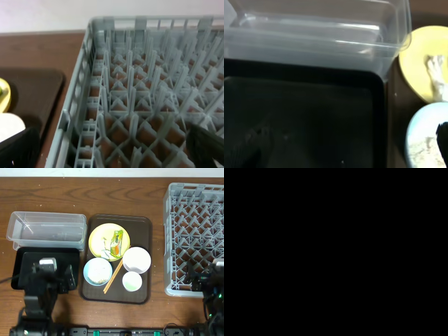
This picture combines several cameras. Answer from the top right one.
Q1. do i go right to grab the plate located at (419,63)? Write 1 for yes and 0 for no.
A1. 1

Q2. gripper pushed 500mm where it points... still short of the plate located at (419,63)? Write 1 for yes and 0 for no.
A2. 0

Q3. Left or right of the gripper: the black tray located at (286,106)? Reply in plain English.
A3. Left.

Q4. Quick one: depth of the black tray located at (286,106)? [millimeters] No need to be exact. Reply in plain English.
A4. It's 275mm away.

Q5. Based on this wrist cam shot, is the tub located at (309,24) left of where the TCP is now? Write 1 for yes and 0 for no.
A5. 1

Q6. How much reach is still needed along the approach axis to get level with the tub located at (309,24)? [millimeters] No need to be exact. Reply in plain English.
A6. 298mm more.

